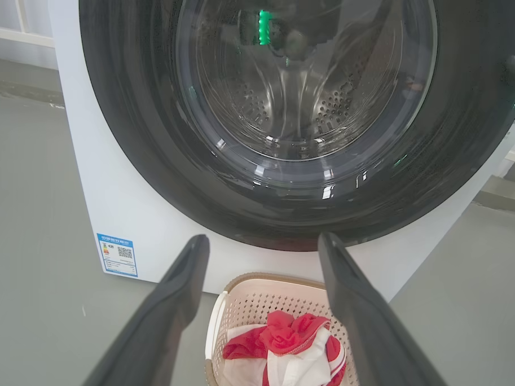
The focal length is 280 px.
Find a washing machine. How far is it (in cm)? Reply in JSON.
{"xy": [127, 197], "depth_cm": 44.5}
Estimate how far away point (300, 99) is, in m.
0.370
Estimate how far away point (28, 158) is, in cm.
83.4
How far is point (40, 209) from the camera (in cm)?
69.8
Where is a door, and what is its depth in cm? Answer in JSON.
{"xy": [466, 140], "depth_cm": 31.5}
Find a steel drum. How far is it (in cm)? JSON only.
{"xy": [296, 96], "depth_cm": 36.9}
